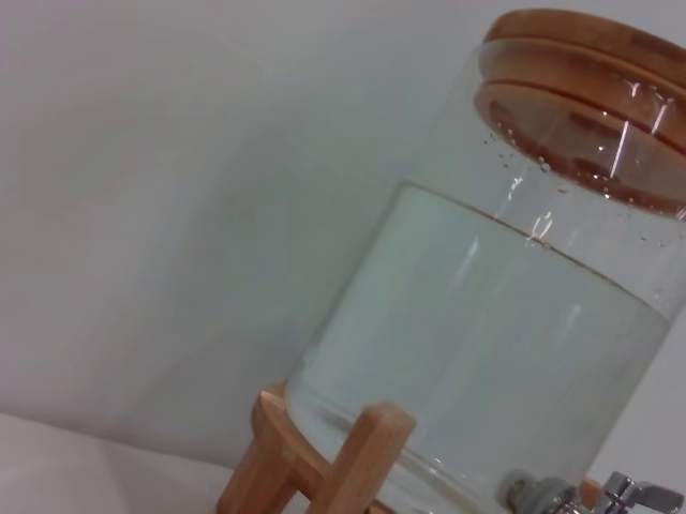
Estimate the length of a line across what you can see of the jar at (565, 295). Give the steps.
Physical span: about 13.5 cm
Edges: (394, 199), (658, 347)
Span in pixels = sqrt((658 - 394)^2 + (347 - 199)^2) = 303 px
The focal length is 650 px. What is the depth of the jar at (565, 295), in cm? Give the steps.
Depth = focal length * physical span / span in pixels = 650 * 13.5 / 303 = 29.0 cm
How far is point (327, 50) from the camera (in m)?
0.427
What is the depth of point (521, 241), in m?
0.273
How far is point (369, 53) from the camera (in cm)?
43.8
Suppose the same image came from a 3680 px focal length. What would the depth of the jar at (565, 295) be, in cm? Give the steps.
Depth = focal length * physical span / span in pixels = 3680 * 13.5 / 303 = 164.0 cm
